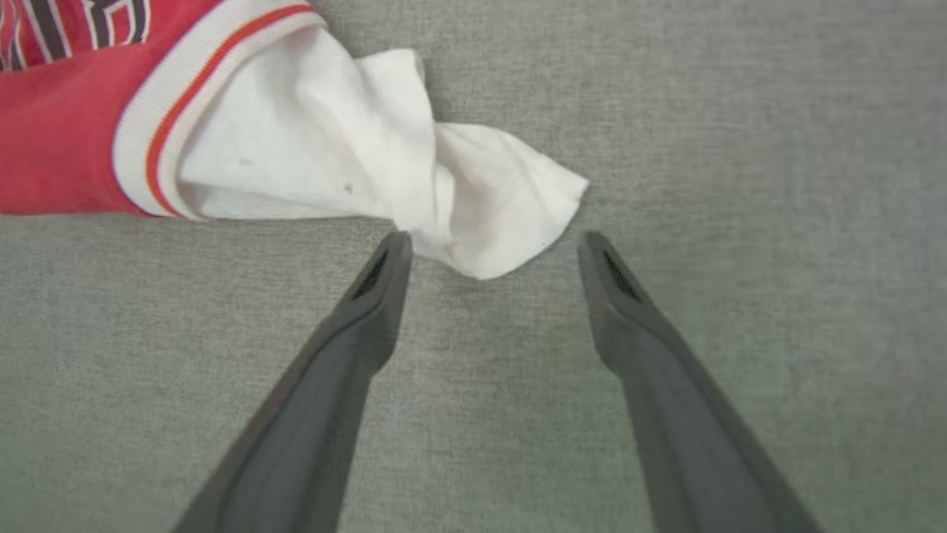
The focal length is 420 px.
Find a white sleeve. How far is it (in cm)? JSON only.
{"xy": [320, 144], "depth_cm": 12.2}
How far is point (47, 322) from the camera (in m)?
0.160
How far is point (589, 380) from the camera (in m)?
0.125
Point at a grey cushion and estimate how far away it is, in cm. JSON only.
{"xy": [769, 68], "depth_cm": 12.5}
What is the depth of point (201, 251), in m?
0.147
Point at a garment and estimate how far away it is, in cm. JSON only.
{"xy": [160, 94], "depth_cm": 11.0}
